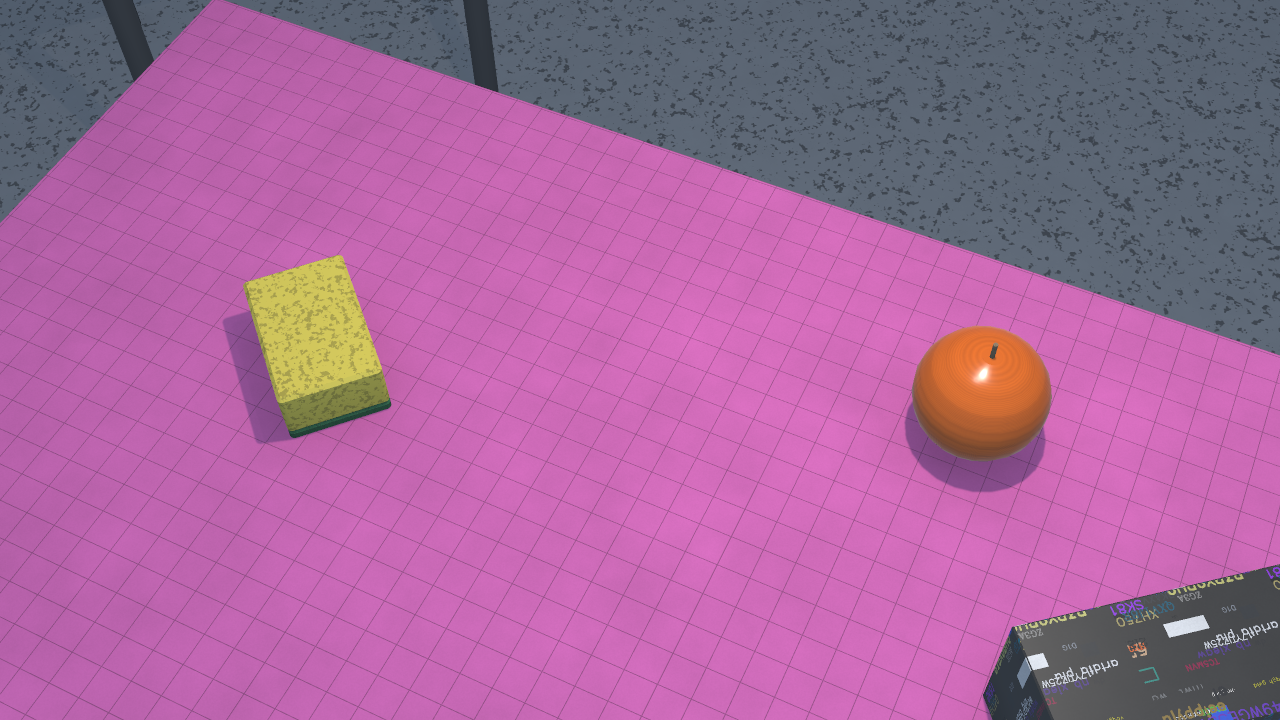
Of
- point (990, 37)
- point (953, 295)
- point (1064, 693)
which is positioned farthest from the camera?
point (990, 37)

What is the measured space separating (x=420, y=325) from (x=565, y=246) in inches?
3.88

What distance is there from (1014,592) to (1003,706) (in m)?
0.076

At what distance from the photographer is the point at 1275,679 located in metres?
0.633

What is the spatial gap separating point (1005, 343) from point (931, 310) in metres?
0.097

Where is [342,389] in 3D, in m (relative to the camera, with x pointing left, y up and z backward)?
(0.156, -0.015, -0.783)

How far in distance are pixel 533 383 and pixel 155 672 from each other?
9.60 inches

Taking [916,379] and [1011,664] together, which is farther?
[916,379]

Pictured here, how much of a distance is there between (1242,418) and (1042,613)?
6.64 inches

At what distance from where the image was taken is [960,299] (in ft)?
2.787

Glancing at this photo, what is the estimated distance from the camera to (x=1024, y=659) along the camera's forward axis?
2.107 feet

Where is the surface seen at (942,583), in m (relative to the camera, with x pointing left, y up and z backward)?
(-0.151, -0.111, -0.745)

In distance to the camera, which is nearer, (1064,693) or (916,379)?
(1064,693)

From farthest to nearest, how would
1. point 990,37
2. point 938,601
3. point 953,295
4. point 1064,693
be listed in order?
point 990,37 > point 953,295 > point 938,601 > point 1064,693

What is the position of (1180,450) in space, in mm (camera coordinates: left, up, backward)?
(-285, -48, -789)

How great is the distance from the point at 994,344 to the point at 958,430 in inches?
1.84

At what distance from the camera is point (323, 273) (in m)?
0.820

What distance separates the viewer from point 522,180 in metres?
0.908

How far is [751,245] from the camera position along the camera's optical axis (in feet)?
2.871

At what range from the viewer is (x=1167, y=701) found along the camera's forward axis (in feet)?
2.059

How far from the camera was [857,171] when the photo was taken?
185.3cm

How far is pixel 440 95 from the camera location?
951mm

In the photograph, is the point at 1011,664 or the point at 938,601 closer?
the point at 1011,664
